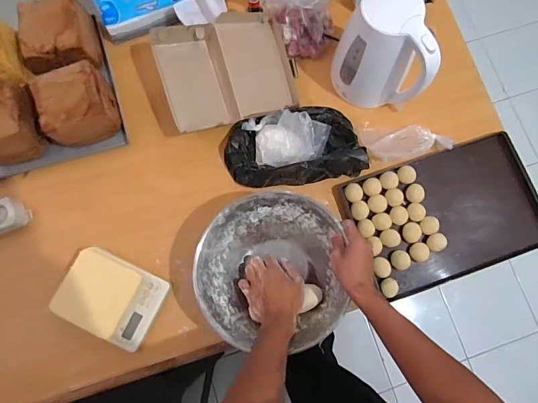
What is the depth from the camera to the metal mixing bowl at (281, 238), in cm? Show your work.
Edges: (289, 192), (289, 354)
Actual size parallel to the image plane ≈ 28.5 cm
Size in pixels = 354 − 192 = 162 px
Focal length ≈ 380 px
Depth = focal length × actual size / size in pixels = 380 × 28.5 / 162 = 66.9 cm
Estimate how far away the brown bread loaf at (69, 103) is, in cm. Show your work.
Edges: (63, 67), (89, 145)
Actual size parallel to the image plane ≈ 15.4 cm
Size in pixels = √((89 − 63)² + (145 − 67)²) = 82 px
Depth = focal length × actual size / size in pixels = 380 × 15.4 / 82 = 71.4 cm
